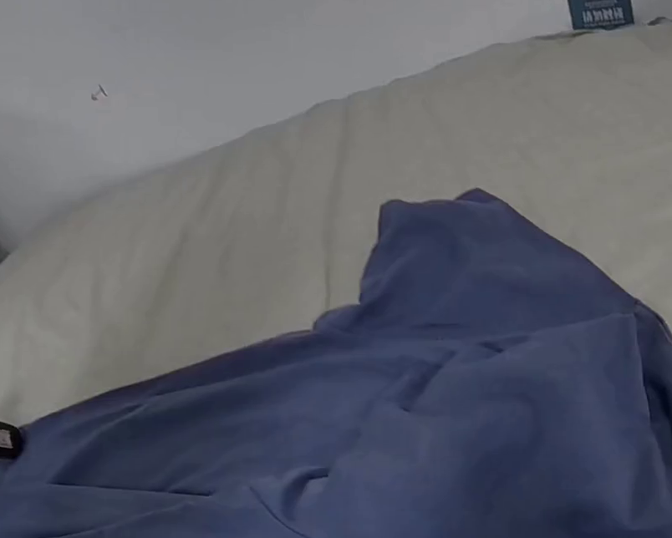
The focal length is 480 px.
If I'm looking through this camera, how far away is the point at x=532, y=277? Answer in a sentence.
Seen from the camera, the point at x=532, y=277 lies at a depth of 29.6 centimeters.
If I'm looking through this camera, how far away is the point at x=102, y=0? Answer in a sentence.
Seen from the camera, the point at x=102, y=0 lies at a depth of 102.4 centimeters.
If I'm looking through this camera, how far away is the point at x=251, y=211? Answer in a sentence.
Seen from the camera, the point at x=251, y=211 lies at a depth of 62.1 centimeters.
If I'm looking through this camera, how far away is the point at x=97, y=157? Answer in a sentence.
Seen from the camera, the point at x=97, y=157 lies at a depth of 125.2 centimeters.
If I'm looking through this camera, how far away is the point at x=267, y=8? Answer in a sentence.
Seen from the camera, the point at x=267, y=8 lies at a depth of 105.1 centimeters.
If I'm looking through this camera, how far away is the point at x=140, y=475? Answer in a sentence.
Seen from the camera, the point at x=140, y=475 lies at a depth of 30.1 centimeters.
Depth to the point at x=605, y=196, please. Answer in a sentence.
The distance from the camera to the point at x=605, y=196 is 38.0 centimeters.
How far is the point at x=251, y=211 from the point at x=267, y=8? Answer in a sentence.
The segment joining the point at x=251, y=211 and the point at x=267, y=8 has a length of 70.3 centimeters.
